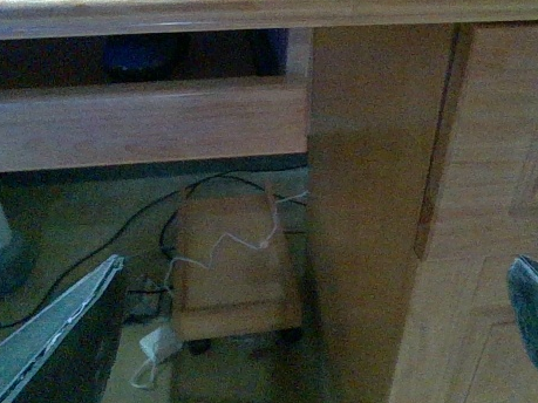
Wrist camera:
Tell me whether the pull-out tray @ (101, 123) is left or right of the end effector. Left, no doubt.
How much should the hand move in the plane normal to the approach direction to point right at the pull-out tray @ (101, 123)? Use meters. It's 0.117 meters left and 0.050 meters down.
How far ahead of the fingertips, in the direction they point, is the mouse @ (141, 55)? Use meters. It's 0.216 meters.
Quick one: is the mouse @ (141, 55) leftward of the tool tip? yes
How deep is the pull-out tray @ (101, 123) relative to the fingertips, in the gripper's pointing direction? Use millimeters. 189 millimeters or so.
